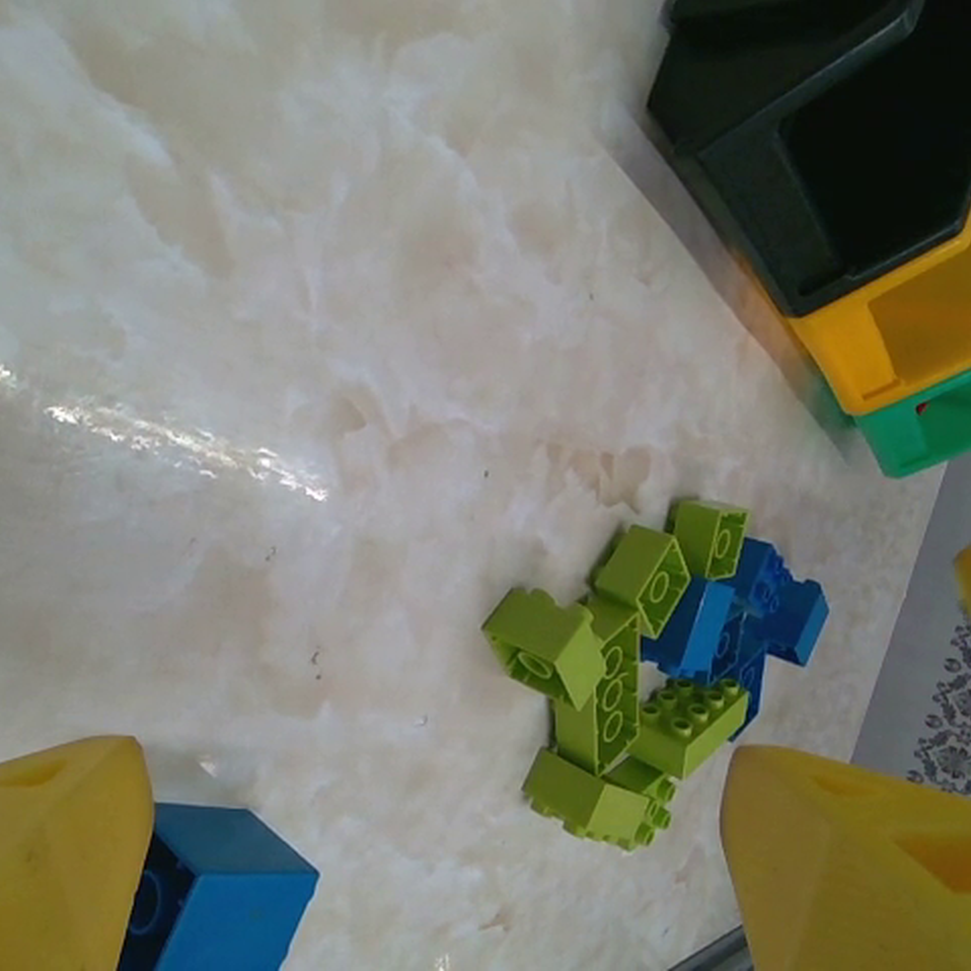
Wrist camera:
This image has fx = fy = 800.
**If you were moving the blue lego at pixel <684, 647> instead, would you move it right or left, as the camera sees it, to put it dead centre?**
left

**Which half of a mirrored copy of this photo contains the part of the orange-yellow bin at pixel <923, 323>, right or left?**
left

